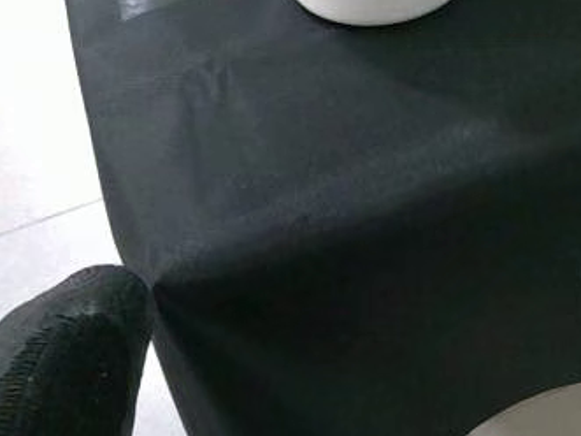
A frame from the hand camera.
Operator: how far between the spot at 409,29 and the worktop at 499,132
Robot: 49mm.
Operator: what depth is the worktop at 499,132 at
Robot: 190mm.
Operator: How far does the camera sit from the spot at 346,196?
Robot: 185mm.
Operator: I want to know how far the spot at 409,29 is from the camera.
Robot: 218mm.
Operator: Can you tell if the spot at 553,2 is more than 160mm away from the camera?
Robot: Yes.
Operator: The spot at 553,2 from the spot at 160,2, distance?
Robot: 130mm.
Operator: Say whether the spot at 160,2 sits closer to the lens than the spot at 272,94 does.
Robot: No.
